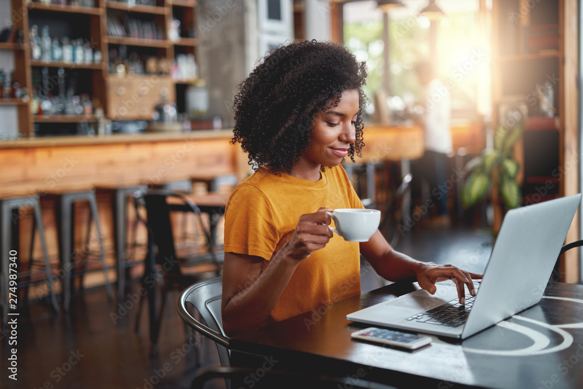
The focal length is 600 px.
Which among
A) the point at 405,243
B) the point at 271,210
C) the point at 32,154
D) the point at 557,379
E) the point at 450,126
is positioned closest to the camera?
the point at 557,379

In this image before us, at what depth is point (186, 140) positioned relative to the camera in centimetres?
492

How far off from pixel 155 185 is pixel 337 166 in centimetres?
315

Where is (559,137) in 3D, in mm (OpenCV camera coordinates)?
(1728, -368, 3869)

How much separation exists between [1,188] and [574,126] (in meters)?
3.70

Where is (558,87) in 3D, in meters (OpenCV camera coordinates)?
(1.82, -0.73, 4.10)

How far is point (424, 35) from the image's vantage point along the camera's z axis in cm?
1465

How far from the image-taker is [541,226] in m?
1.01

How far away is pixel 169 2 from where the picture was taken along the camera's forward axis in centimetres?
711

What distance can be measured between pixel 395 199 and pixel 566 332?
314 cm

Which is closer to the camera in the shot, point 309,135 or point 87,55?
point 309,135

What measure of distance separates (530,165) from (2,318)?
3892mm

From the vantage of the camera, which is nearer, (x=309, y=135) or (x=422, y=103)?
(x=309, y=135)

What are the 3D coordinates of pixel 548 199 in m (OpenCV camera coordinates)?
(1.85, 0.03, 4.32)

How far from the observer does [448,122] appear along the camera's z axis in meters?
7.04

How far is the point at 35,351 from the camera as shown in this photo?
304 centimetres

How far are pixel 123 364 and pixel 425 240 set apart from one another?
377cm

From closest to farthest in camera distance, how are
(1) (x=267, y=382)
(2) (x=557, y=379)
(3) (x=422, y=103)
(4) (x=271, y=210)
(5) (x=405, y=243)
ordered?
(2) (x=557, y=379), (1) (x=267, y=382), (4) (x=271, y=210), (5) (x=405, y=243), (3) (x=422, y=103)

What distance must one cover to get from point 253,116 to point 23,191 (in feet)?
10.3

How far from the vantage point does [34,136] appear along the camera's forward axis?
243 inches

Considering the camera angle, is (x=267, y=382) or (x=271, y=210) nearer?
(x=267, y=382)

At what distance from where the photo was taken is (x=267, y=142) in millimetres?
1390

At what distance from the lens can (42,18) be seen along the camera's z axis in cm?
636
